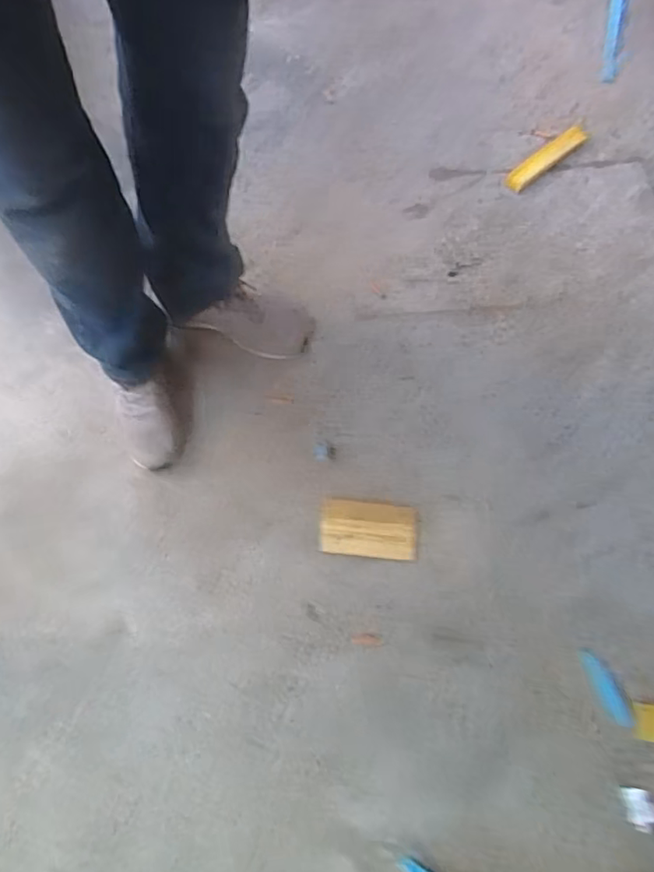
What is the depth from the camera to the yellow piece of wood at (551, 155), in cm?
113.5
